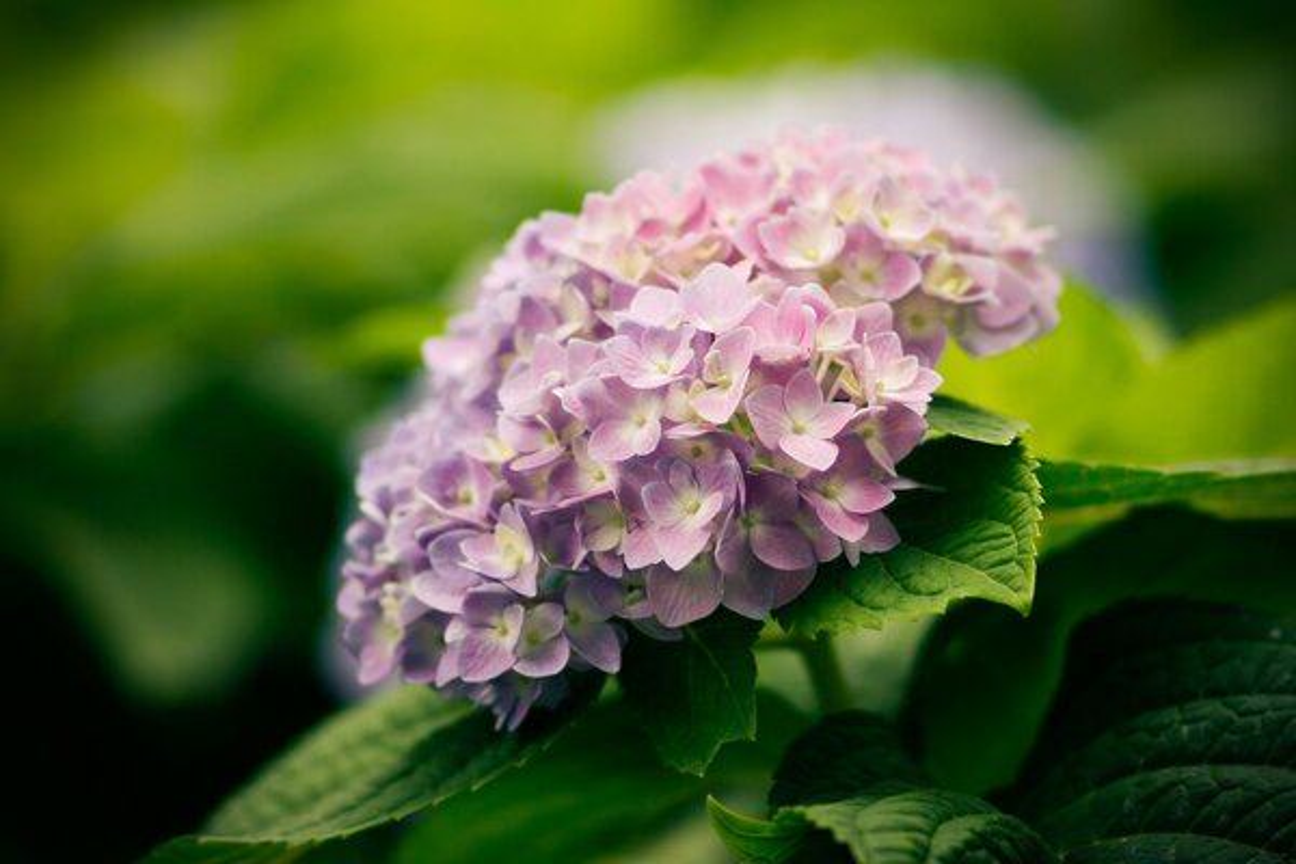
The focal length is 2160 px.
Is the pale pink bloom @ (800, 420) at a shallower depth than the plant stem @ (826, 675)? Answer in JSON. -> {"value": true}
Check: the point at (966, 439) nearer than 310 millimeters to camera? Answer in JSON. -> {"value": false}
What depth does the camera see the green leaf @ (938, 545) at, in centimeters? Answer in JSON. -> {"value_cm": 41.3}
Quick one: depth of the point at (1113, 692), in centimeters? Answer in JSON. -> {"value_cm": 45.2}
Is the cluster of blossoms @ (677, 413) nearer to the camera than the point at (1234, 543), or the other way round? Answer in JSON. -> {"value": "cluster of blossoms @ (677, 413)"}
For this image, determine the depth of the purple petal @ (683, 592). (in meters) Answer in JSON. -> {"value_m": 0.407}
